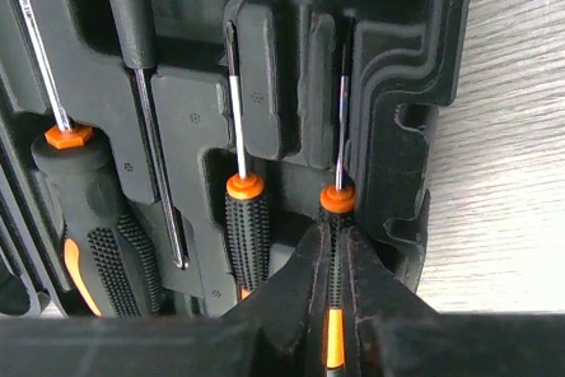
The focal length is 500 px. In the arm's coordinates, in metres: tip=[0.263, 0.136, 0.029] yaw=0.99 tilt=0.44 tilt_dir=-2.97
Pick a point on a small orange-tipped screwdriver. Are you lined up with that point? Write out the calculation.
Small orange-tipped screwdriver: at (246, 205)
Going straight down, the gripper lands at: (335, 236)
Gap right in the picture ≈ -0.025 m
Gap up in the picture ≈ 0.010 m
Picture right, in the arm's axes = (cos(yaw), sin(yaw)) = (cos(0.99), sin(0.99)) = (0.549, 0.836)
Picture up, in the arm's axes = (-sin(yaw), cos(yaw)) = (-0.836, 0.549)
Move = gap right × picture right + gap up × picture up = -0.025 × (0.549, 0.836) + 0.010 × (-0.836, 0.549) = (-0.022, -0.015) m
Target = tip + move = (0.263, 0.136) + (-0.022, -0.015) = (0.241, 0.121) m
Length of the move = √((-0.022)² + (-0.015)²) = 0.027 m
Lined up (within 0.02 m)? 0.027 ≥ 0.02, so no
